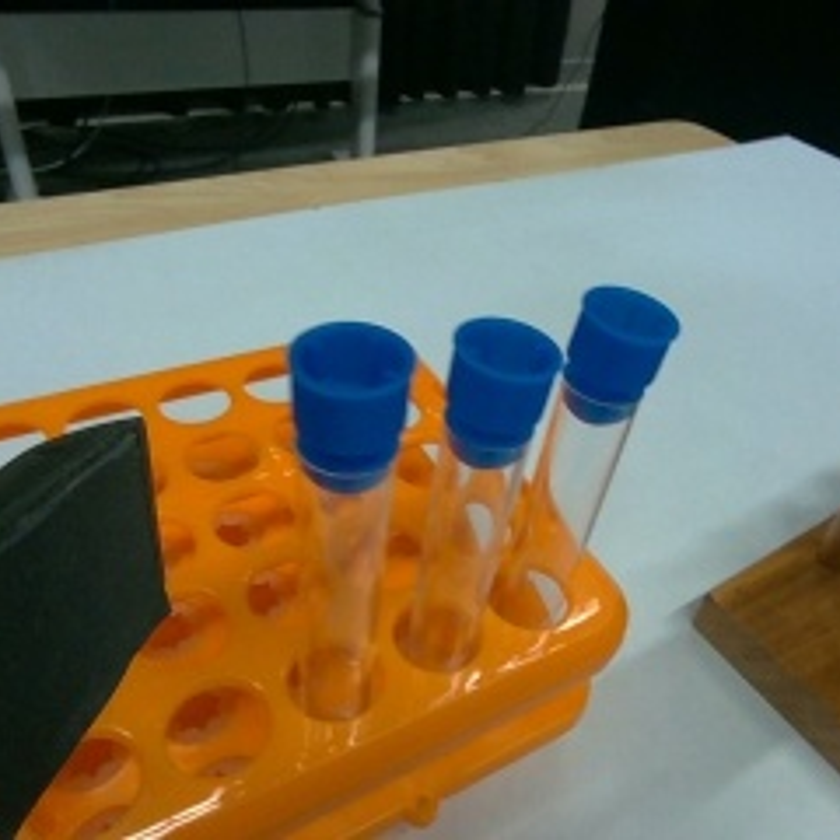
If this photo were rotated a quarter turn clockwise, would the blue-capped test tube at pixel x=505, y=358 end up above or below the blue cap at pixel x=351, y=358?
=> below
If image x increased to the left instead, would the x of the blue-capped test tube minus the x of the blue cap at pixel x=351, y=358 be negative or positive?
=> negative
